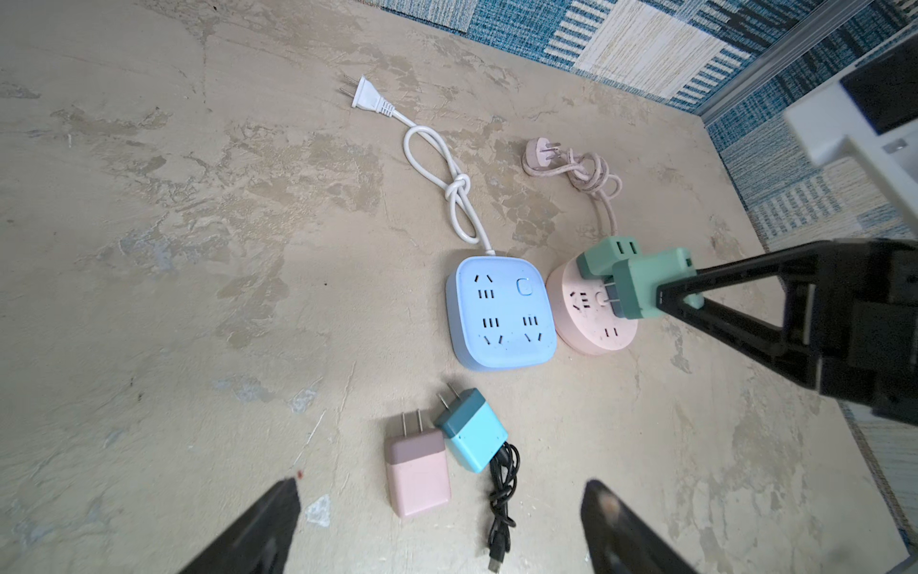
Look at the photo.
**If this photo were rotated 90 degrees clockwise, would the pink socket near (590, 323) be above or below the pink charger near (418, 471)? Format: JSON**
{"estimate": "below"}

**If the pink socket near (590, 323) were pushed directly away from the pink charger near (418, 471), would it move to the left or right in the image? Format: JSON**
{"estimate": "right"}

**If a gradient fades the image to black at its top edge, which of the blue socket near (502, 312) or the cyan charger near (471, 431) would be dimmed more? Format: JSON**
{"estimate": "the blue socket"}

